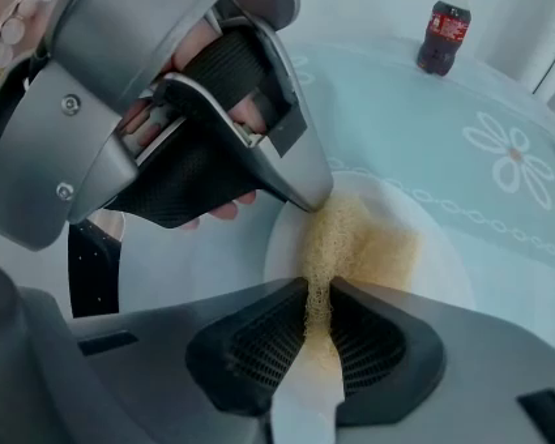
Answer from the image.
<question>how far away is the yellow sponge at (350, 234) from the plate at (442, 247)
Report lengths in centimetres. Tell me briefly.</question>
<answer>The straight-line distance between the plate at (442, 247) and the yellow sponge at (350, 234) is 6.7 centimetres.</answer>
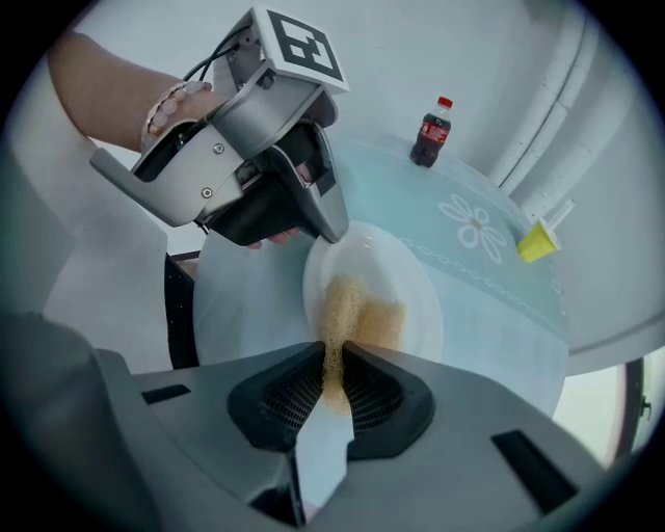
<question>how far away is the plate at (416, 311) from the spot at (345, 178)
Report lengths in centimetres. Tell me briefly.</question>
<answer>The straight-line distance between the spot at (345, 178) and the plate at (416, 311) is 23.2 centimetres.</answer>
